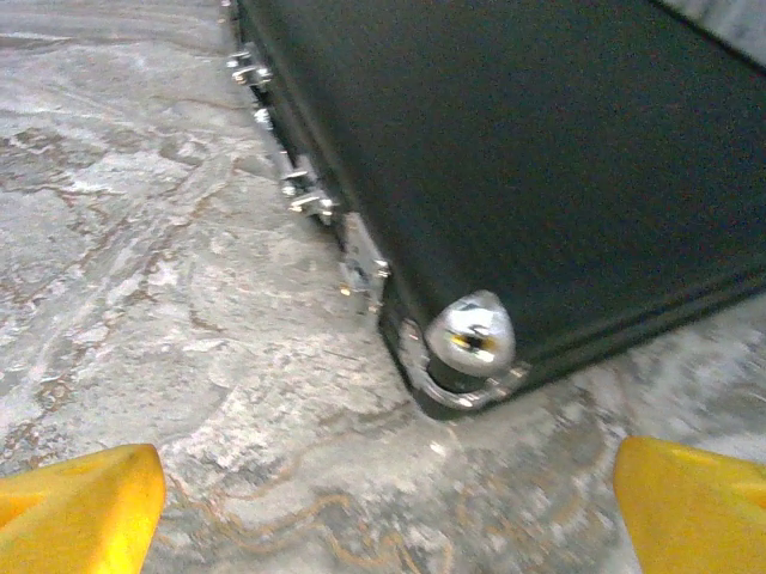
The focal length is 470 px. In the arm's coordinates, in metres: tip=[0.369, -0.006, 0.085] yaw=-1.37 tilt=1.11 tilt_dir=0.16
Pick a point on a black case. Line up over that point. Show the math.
Black case: pixel (554, 156)
Where the gripper would land: (374, 532)
Gap right in the picture ≈ 0.059 m
Gap up in the picture ≈ 0.102 m
Picture right, in the arm's axes = (cos(yaw), sin(yaw)) = (cos(-1.37), sin(-1.37)) = (0.199, -0.980)
Picture up, in the arm's axes = (-sin(yaw), cos(yaw)) = (0.980, 0.199)
Move = gap right × picture right + gap up × picture up = 0.059 × (0.199, -0.980) + 0.102 × (0.980, 0.199) = (0.112, -0.038) m
Target = tip + move = (0.369, -0.006) + (0.112, -0.038) = (0.481, -0.044) m
Length of the move = √(0.112² + (-0.038)²) = 0.118 m
Lined up already (within 0.02 m)? 0.118 ≥ 0.02, so no
